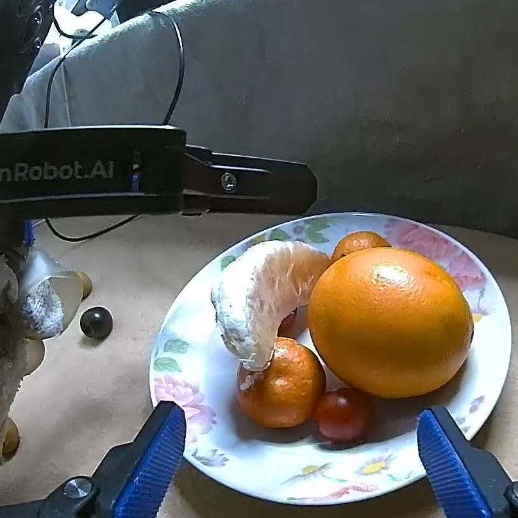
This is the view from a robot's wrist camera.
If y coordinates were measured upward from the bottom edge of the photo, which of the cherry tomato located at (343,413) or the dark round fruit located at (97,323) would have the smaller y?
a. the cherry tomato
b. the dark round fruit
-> a
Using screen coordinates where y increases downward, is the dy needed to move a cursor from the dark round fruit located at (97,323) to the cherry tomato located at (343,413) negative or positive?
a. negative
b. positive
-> b
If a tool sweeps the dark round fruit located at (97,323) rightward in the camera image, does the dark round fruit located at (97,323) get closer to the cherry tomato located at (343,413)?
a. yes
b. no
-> a
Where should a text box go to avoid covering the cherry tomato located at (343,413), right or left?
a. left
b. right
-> a
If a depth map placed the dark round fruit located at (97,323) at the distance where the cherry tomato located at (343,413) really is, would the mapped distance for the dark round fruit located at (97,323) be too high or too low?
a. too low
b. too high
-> a
